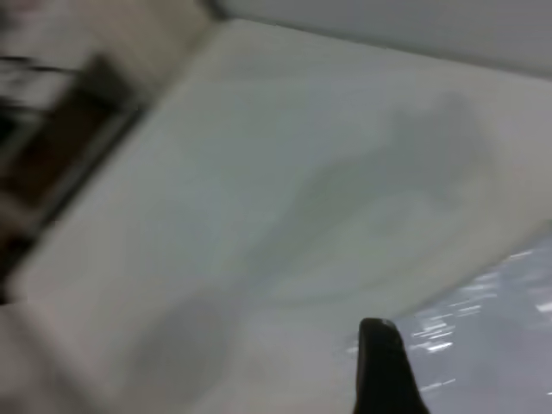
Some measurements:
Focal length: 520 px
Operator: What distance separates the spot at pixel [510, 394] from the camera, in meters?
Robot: 0.414 m.
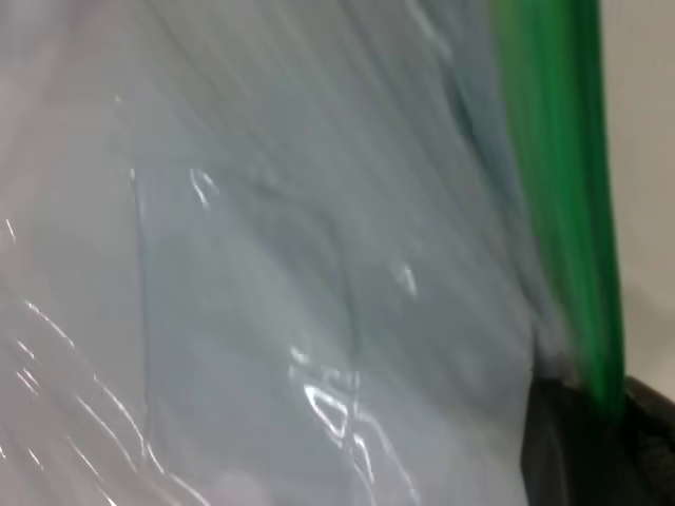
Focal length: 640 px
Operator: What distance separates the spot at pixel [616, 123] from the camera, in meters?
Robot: 0.205 m.
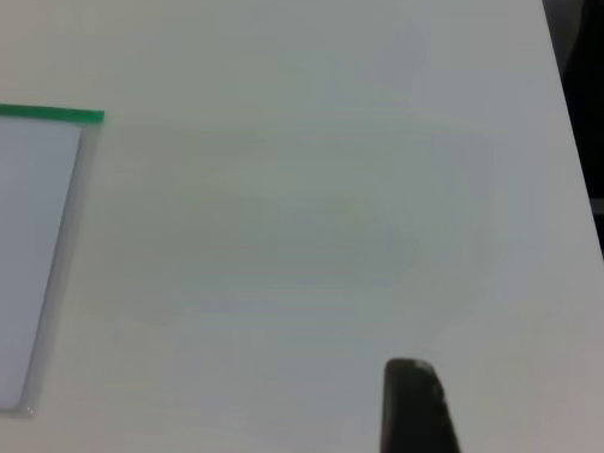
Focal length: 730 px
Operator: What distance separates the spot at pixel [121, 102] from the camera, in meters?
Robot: 0.568 m.
